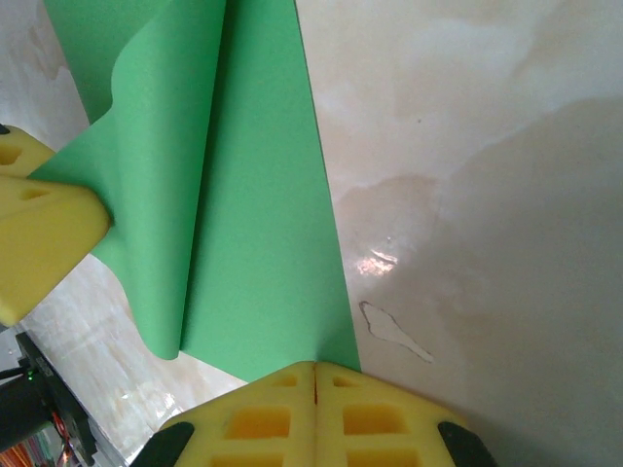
Need depth of pixel x=443, y=422 from the camera.
[1] 13 centimeters
[2] 9 centimeters
[3] 6 centimeters
[4] 4 centimeters
[3]
Need depth of pixel x=473, y=371 from the camera.
[1] 6 centimeters
[2] 13 centimeters
[1]
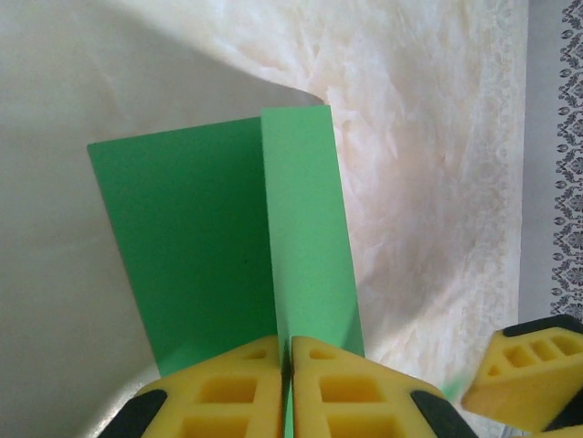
Need depth of pixel x=441, y=279 from the camera.
[1] 13 centimeters
[2] 27 centimeters
[2]
Need depth of pixel x=512, y=287 from the camera.
[1] 28 centimeters
[2] 51 centimeters
[2]
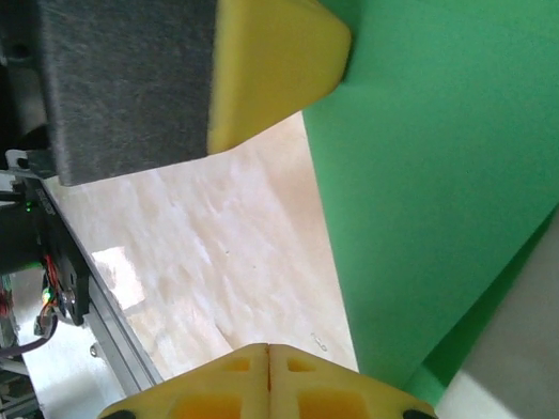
Need depth of pixel x=314, y=92 from the camera.
[1] 3 centimeters
[2] 10 centimeters
[3] 5 centimeters
[2]
Need depth of pixel x=432, y=310 from the camera.
[1] 9 centimeters
[2] 5 centimeters
[1]
